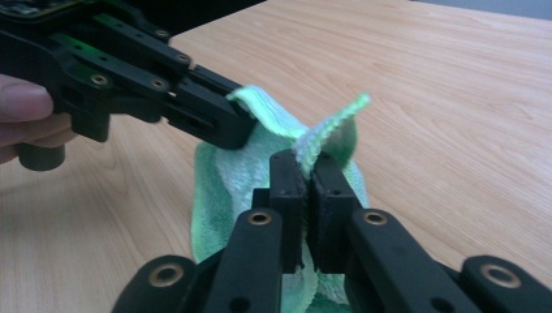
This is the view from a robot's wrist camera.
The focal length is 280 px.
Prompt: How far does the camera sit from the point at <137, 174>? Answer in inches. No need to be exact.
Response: Around 10 inches.

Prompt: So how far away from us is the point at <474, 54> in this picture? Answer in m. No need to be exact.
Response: 0.31 meters.

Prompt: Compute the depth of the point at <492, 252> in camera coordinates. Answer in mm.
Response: 158 millimeters, roughly.

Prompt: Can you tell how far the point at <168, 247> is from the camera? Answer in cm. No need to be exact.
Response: Depth: 19 centimeters.

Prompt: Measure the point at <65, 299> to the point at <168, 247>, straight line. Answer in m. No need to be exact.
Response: Around 0.06 meters.

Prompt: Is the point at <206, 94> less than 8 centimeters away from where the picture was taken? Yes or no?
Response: No

